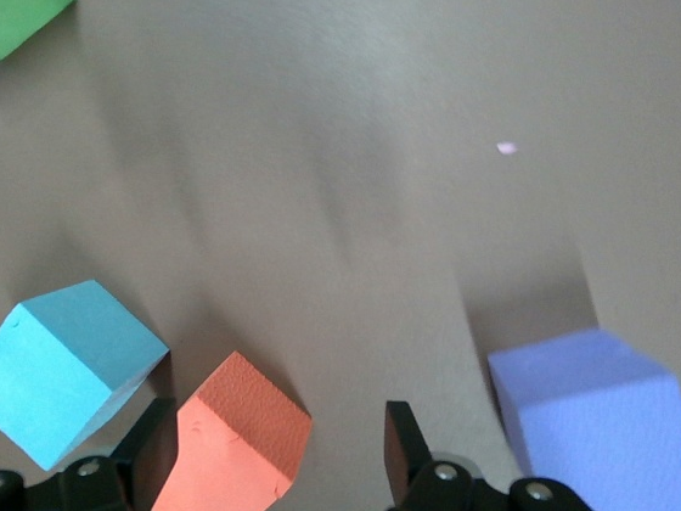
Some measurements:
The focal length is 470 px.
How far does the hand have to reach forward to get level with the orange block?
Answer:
approx. 4.8 cm
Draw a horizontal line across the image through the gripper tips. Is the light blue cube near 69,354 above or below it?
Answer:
above
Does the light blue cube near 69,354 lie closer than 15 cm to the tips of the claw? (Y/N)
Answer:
Y
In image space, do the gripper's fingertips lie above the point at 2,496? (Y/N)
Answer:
Y
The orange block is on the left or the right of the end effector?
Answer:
left
